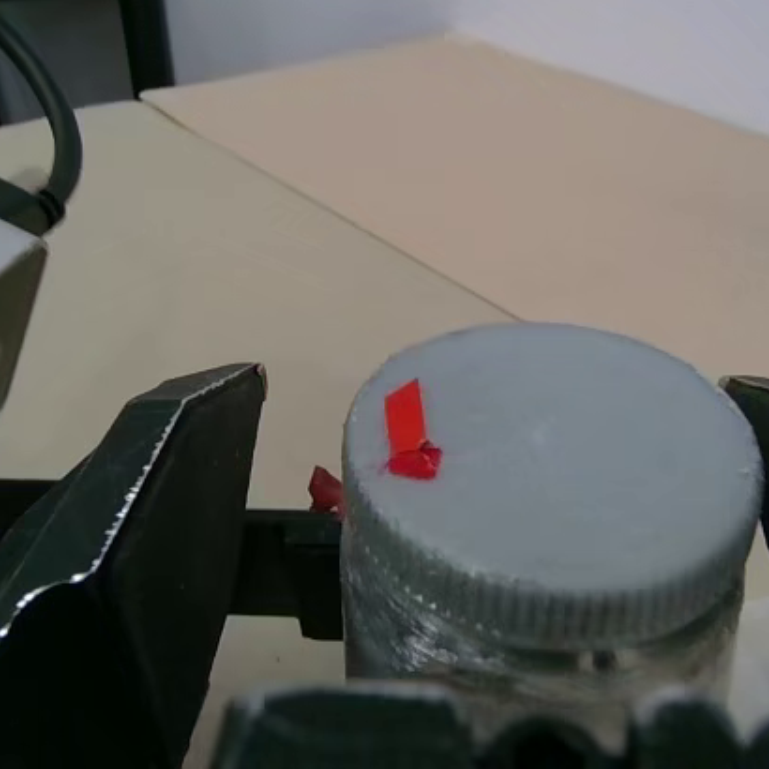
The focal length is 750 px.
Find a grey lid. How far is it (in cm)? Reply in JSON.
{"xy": [588, 507], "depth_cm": 7.1}
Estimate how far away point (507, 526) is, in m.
0.069
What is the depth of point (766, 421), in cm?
8.8
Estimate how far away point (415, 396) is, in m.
0.084
